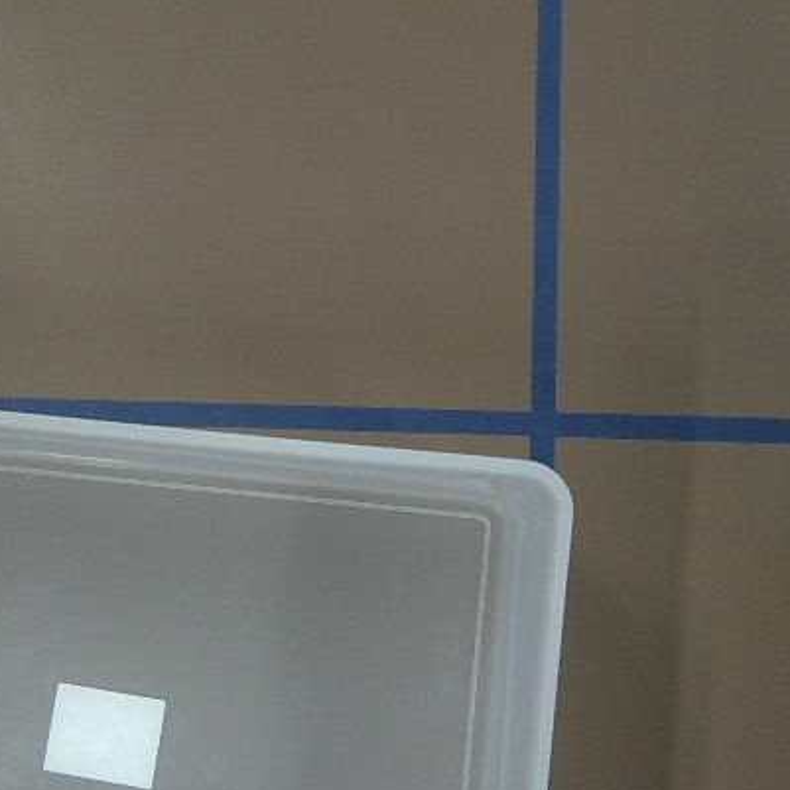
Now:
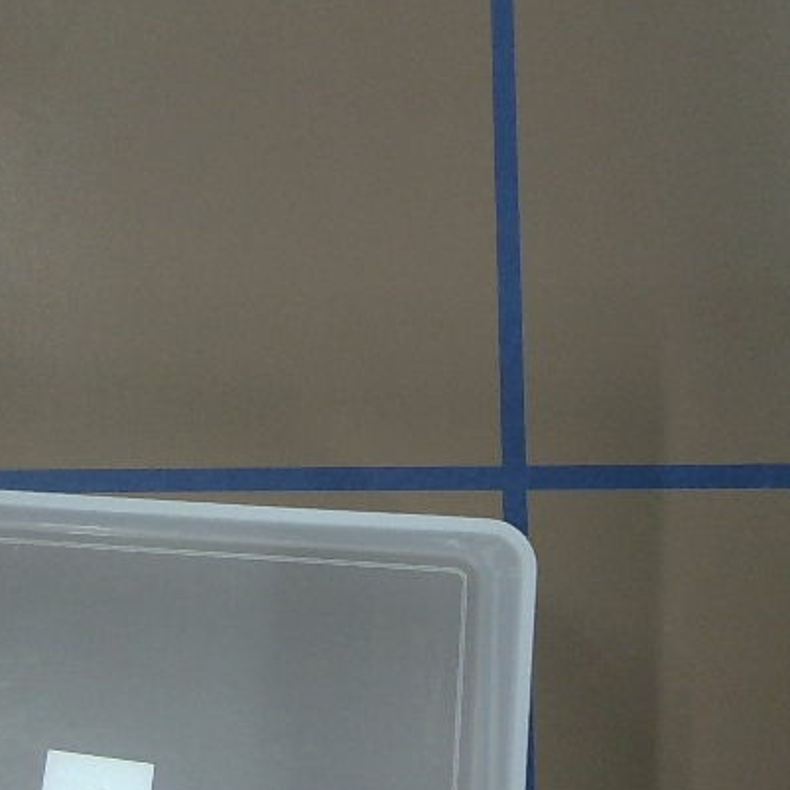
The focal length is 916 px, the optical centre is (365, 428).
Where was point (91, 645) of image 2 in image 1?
[104, 579]
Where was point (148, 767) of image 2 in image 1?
[160, 704]
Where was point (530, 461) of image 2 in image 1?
[560, 408]
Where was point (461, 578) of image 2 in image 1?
[485, 525]
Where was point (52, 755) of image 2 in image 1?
[62, 688]
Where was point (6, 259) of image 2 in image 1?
[24, 179]
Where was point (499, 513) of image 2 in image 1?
[528, 458]
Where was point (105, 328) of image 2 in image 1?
[125, 255]
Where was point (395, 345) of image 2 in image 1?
[425, 284]
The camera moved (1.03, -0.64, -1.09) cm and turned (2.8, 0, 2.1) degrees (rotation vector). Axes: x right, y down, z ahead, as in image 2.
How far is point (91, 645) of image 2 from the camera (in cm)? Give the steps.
Same point in image 1: (104, 579)
Lens distortion: small
Corrected for the turn = (104, 579) rotated by (-2.8, 0, -2.1) degrees = (108, 635)
Shift in x = 108 − 91 = 17 px
Pixels from centre = 108 − 365 = -257 px
Depth = (focal length × move right − pixels from centre × move ahead) / shift = (916 × 1.03 − (-257) × (-1.09)) / 17 = (943.48 − 280.13) / 17 = 663.35 / 17 = 39.0 cm
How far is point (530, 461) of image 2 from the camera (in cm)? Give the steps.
Same point in image 1: (560, 408)
Lens distortion: small
Corrected for the turn = (560, 408) rotated by (-2.8, 0, -2.1) degrees = (560, 446)
Shift in x = 560 − 530 = 30 px
Pixels from centre = 560 − 365 = 195 px
Depth = (focal length × move right − pixels from centre × move ahead) / shift = (916 × 1.03 − 195 × (-1.09)) / 30 = (943.48 − (-212.55)) / 30 = 1156.03 / 30 = 38.5 cm
